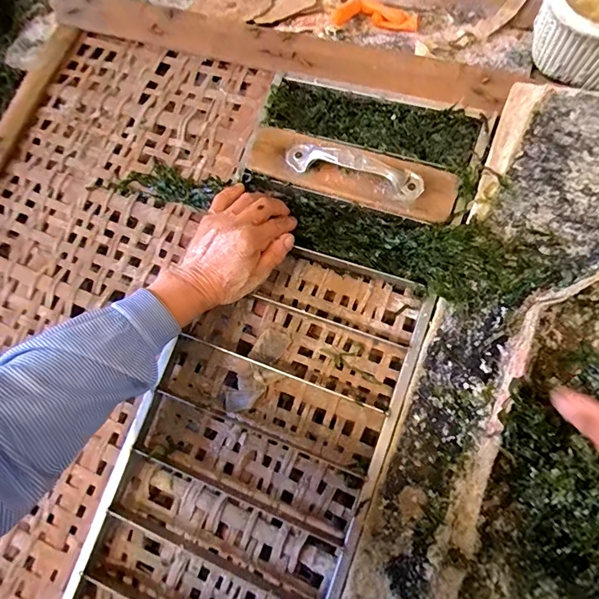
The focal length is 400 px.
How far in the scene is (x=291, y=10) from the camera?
1.920ft

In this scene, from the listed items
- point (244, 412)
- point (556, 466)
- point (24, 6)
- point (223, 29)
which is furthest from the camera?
point (24, 6)

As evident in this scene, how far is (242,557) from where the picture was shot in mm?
386

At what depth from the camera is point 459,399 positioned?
35.1 cm

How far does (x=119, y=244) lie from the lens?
18.90 inches

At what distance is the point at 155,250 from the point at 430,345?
32.1 centimetres

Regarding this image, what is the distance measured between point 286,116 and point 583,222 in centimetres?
31.8

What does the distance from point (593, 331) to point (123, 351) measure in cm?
39.1

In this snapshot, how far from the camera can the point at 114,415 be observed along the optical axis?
1.402 feet

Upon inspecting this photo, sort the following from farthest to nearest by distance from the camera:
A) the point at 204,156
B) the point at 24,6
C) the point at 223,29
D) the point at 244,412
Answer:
the point at 24,6, the point at 223,29, the point at 204,156, the point at 244,412

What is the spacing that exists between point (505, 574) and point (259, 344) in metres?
0.29

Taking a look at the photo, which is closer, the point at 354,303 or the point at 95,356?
the point at 95,356

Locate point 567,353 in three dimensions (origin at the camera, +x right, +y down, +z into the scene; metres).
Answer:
(0.226, 0.046, 0.336)

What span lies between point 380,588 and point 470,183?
14.86 inches

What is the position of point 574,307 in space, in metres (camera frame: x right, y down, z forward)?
(0.234, 0.007, 0.343)

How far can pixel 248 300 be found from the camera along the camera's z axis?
1.447ft

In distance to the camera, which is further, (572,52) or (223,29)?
(223,29)

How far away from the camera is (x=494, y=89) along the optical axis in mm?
452

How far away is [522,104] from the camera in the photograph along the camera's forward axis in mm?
401

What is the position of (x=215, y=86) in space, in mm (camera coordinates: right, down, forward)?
(-107, -270, 528)

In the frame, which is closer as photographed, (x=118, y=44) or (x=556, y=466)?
(x=556, y=466)

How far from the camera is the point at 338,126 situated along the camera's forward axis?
0.46m

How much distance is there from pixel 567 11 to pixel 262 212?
0.34m
